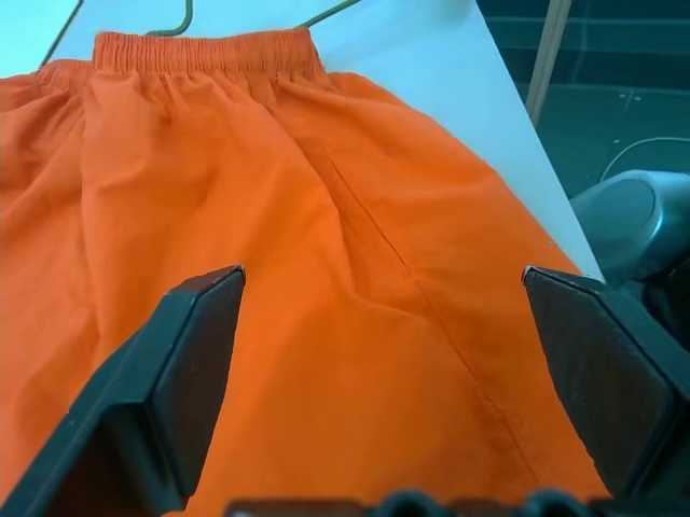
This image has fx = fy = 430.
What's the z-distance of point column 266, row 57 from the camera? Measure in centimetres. 26.6
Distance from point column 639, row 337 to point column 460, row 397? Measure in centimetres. 8.6
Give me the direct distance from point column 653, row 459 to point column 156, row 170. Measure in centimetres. 21.4
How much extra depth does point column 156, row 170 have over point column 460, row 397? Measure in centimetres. 6.2
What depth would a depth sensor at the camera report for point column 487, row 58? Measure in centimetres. 30.0
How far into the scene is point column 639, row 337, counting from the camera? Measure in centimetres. 6.8
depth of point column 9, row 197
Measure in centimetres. 22.6
